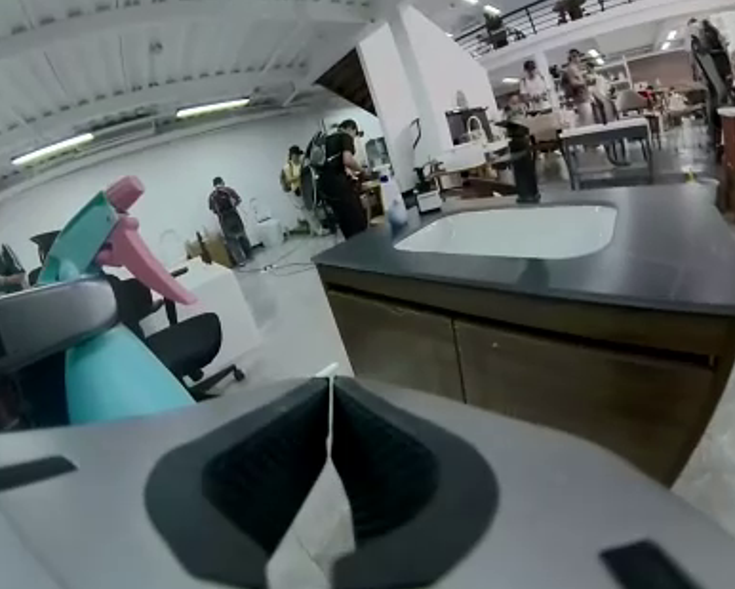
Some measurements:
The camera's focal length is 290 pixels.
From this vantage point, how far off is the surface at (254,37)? 248 centimeters
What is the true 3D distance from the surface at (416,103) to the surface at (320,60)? 188 centimeters
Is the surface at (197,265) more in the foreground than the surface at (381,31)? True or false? True
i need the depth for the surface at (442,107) 308 centimeters
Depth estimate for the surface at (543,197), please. 68 centimeters
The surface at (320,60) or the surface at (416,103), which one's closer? The surface at (416,103)
